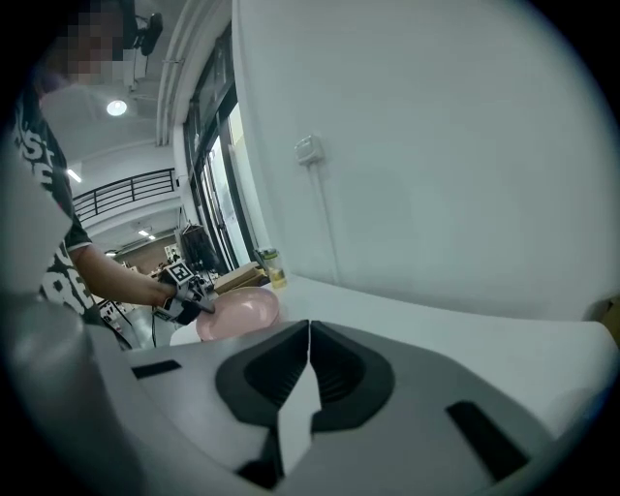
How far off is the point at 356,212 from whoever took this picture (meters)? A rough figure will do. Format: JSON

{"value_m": 0.44}

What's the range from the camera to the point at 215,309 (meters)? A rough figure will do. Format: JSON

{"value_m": 0.40}

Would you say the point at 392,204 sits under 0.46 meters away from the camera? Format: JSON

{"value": true}

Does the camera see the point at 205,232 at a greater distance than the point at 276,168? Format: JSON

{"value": true}

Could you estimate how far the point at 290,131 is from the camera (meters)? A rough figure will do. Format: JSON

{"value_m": 0.48}

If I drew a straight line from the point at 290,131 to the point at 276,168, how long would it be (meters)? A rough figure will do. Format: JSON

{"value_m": 0.17}

